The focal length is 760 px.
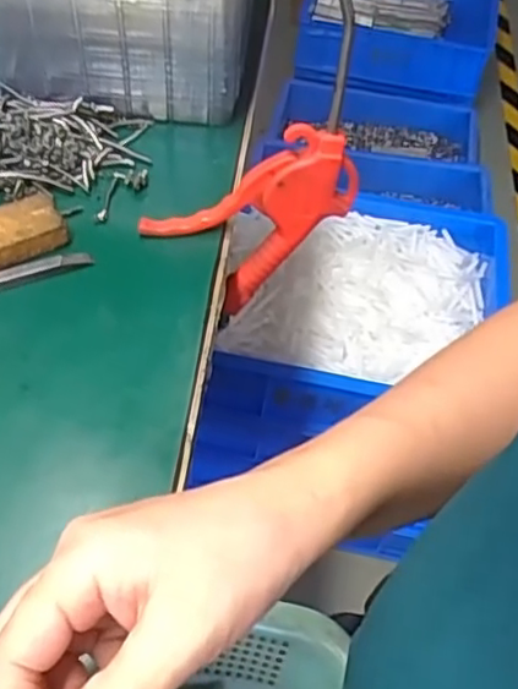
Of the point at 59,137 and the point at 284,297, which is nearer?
the point at 59,137

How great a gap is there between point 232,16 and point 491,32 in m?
1.527

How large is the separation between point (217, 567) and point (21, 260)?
0.258 meters

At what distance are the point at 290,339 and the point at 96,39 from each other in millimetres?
427

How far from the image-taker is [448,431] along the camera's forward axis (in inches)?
12.20

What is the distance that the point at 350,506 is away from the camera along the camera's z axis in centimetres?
27.2

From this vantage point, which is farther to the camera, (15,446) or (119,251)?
(119,251)

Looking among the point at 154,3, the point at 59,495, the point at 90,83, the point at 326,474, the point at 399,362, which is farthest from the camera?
the point at 399,362

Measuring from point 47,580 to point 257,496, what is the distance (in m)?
0.075

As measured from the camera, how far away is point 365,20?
1589mm

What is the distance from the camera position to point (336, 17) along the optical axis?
1534 millimetres

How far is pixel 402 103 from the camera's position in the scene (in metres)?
1.561

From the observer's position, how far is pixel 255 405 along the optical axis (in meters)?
0.855

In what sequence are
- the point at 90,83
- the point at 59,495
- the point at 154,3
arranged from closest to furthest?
the point at 59,495 → the point at 154,3 → the point at 90,83

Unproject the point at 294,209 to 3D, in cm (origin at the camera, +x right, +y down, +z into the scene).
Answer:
(2.0, -7.8, 44.4)

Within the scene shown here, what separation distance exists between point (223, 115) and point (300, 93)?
1075 mm

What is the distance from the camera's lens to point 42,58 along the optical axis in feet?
1.567

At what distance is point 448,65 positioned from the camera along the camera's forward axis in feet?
4.958

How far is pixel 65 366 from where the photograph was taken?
0.399 metres

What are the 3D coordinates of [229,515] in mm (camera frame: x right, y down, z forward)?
(-10, 57, 251)

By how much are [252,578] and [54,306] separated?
0.755 feet

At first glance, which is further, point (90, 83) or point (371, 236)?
point (371, 236)

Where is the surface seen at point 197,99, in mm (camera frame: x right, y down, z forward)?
(-41, -161, 497)
